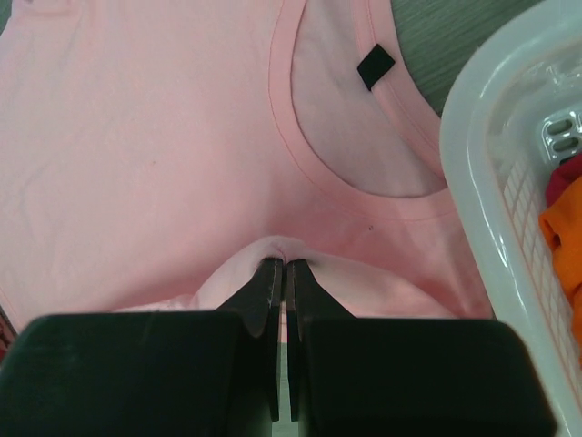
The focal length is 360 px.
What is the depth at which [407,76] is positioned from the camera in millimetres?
208

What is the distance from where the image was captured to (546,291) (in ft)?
0.448

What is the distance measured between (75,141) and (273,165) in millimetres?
215

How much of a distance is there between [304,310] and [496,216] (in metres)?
0.074

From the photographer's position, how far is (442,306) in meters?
0.238

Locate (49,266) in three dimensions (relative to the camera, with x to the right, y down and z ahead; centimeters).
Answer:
(-29.3, 5.8, 42.5)

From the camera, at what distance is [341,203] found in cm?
24.9

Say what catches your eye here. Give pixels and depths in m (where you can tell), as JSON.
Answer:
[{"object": "dark neck label", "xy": [375, 66], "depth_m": 0.212}, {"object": "orange t-shirt", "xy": [564, 237], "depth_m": 0.153}, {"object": "white mesh basket", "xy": [473, 119]}]

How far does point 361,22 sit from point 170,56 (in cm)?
14.8

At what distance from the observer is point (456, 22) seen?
0.191 meters

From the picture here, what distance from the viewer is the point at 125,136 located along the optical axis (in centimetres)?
31.2

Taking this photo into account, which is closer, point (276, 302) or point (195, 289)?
point (276, 302)

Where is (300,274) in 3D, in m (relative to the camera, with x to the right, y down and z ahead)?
(0.003, 0.018, 0.114)

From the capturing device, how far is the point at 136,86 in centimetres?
29.2

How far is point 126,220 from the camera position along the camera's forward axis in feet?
1.130

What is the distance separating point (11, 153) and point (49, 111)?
0.303ft

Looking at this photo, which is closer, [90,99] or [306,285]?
[306,285]

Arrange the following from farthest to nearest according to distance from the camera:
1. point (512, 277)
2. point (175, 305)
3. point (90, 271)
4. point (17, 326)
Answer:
point (17, 326) → point (90, 271) → point (175, 305) → point (512, 277)
